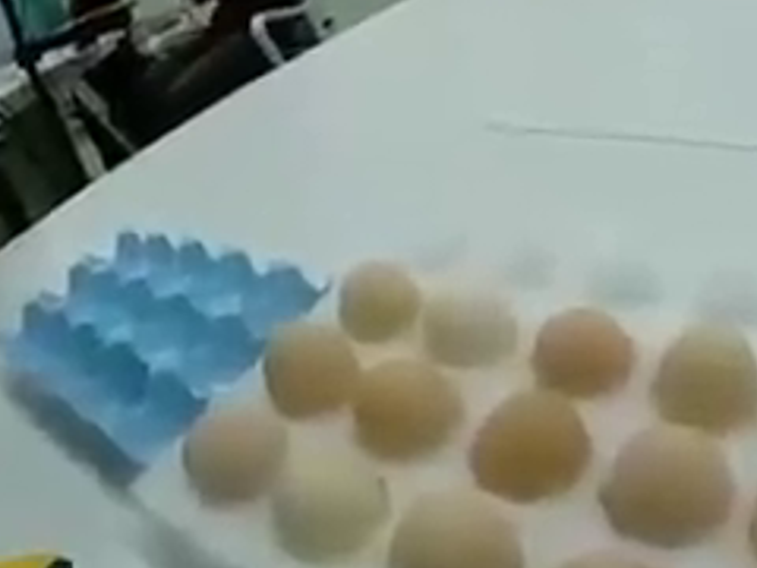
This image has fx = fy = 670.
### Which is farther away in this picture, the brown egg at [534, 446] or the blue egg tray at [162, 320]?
the blue egg tray

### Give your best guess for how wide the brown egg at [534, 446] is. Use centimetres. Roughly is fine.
4 cm

